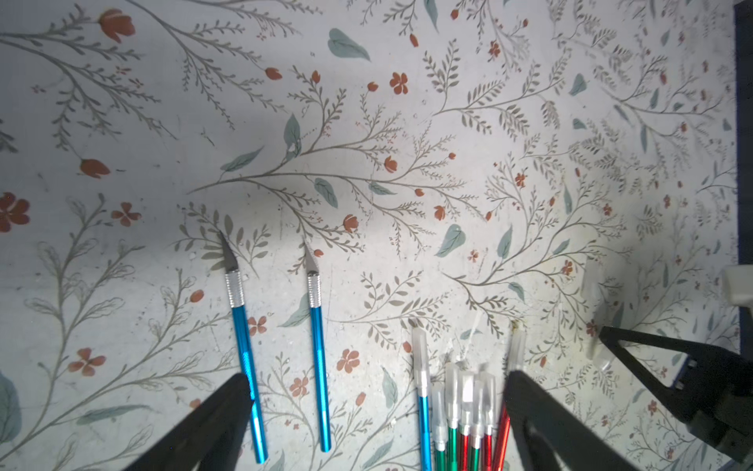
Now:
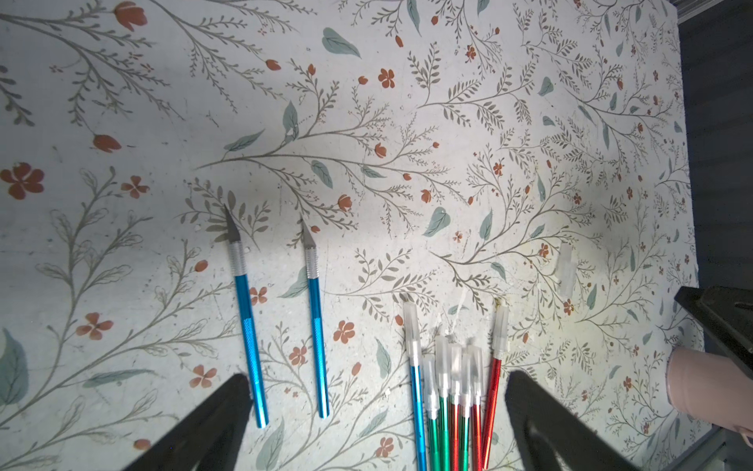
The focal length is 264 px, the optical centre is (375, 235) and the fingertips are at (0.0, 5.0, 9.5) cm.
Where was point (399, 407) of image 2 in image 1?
[405, 437]
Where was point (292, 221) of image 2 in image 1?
[293, 245]
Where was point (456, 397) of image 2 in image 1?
[467, 427]
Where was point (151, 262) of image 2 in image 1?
[144, 294]
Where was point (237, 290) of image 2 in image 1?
[235, 321]
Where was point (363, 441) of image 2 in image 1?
out of view
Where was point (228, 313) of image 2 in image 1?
[225, 344]
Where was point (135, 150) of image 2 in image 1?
[125, 175]
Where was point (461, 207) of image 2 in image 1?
[478, 224]
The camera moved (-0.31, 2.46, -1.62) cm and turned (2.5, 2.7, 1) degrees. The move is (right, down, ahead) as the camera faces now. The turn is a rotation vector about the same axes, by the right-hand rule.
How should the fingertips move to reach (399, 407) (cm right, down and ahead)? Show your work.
Match in image 1: (405, 437)
Lens distortion: small
Without the rotation = (405, 437) rotated by (-2.5, -2.7, -1) degrees = (397, 454)
Disparity in y = 454 - 407 = 47 px
Pixels from centre = 454 - 235 = 219 px
Depth = (focal length * move down - pixels from centre * move ahead) / disparity = (264 * 2.46 - 219 * (-1.62)) / 47 = (649.44 - (-354.78)) / 47 = 1004.22 / 47 = 21.4 cm
Right of the camera: about 1.9 cm
Down from the camera: about 13.1 cm
From the fingertips = (right, down, depth) - fingertips = (1.9, 13.1, 21.4) - (0.0, 5.0, 9.5) = (1.9, 8.1, 11.9) cm
Between the fingers? no
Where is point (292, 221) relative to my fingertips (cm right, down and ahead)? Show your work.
Match in image 1: (293, 245)
Lens distortion: small
Without the rotation = (293, 245) rotated by (-2.5, -2.7, -1) degrees = (279, 258)
Disparity in y = 258 - 221 = 37 px
Pixels from centre = 258 - 235 = 23 px
Depth = (focal length * move down - pixels from centre * move ahead) / disparity = (264 * 2.46 - 23 * (-1.62)) / 37 = (649.44 - (-37.26)) / 37 = 686.7 / 37 = 18.6 cm
Right of the camera = (x - centre x) * depth / focal length = (292 - 375) * 18.6 / 264 = -5.8 cm
Down from the camera = (y - centre y) * depth / focal length = (221 - 235) * 18.6 / 264 = -1.0 cm
From the fingertips = (right, down, depth) - fingertips = (-5.8, -1.0, 18.6) - (0.0, 5.0, 9.5) = (-5.8, -6.0, 9.1) cm
Between the fingers? no
